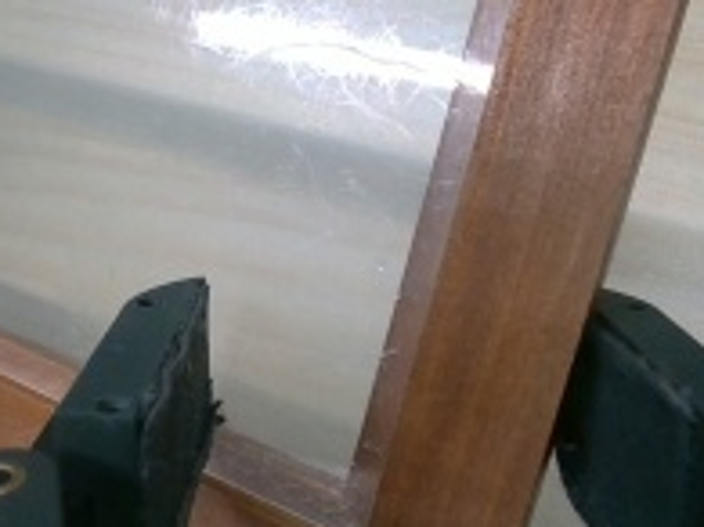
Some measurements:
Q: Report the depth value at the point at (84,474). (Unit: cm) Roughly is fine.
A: 7 cm.
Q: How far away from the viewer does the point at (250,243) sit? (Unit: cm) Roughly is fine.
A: 20 cm.
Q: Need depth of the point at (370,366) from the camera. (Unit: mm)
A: 173 mm.
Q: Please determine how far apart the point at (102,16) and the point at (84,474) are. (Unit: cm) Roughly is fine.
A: 22 cm.
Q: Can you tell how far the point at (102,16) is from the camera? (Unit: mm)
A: 256 mm.
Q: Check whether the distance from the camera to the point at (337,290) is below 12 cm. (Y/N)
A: N.
